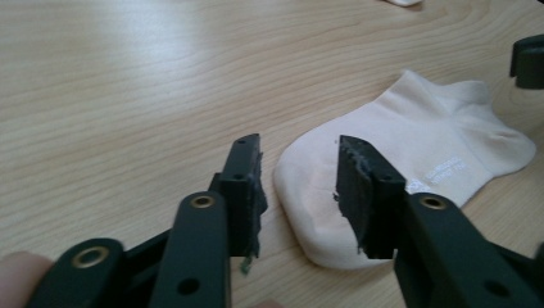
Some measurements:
> Can you tell how far point <51, 218> is from the camera in mm?
About 109 mm
> Length of the straight line joining point <117, 18> and point <40, 96> in mm?
About 81 mm
> how far away is point <51, 218> from point <499, 116>
In mm, please.
About 283 mm
> Need the closer of point <499, 116> and point <66, 17> to the camera.
Point <66, 17>
> Point <18, 204> is how far from the camera in mm?
About 110 mm
